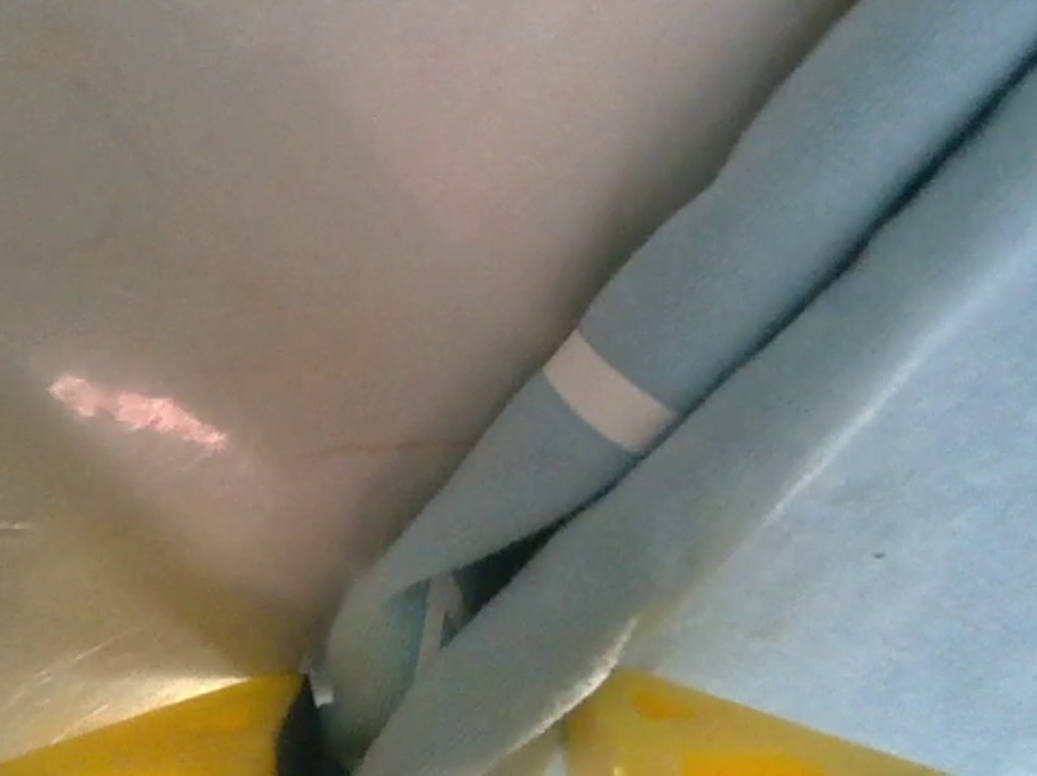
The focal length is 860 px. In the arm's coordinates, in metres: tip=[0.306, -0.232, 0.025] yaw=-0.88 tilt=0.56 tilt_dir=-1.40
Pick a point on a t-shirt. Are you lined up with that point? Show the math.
T-shirt: at (899, 475)
Where the gripper would land: (438, 706)
Gap right in the image ≈ 0.060 m
Gap up in the image ≈ 0.011 m
Image right, in the arm's axes = (cos(yaw), sin(yaw)) = (cos(-0.88), sin(-0.88)) = (0.637, -0.771)
Image up, in the arm's axes = (-sin(yaw), cos(yaw)) = (0.771, 0.637)
Move = gap right · image right + gap up · image up = 0.060 · (0.637, -0.771) + 0.011 · (0.771, 0.637) = (0.047, -0.039) m
Goal = tip + move = (0.306, -0.232) + (0.047, -0.039) = (0.353, -0.271) m
Distance to move = √(0.047² + (-0.039)²) = 0.061 m
Lined up (within 0.02 m)? 0.061 ≥ 0.02, so no
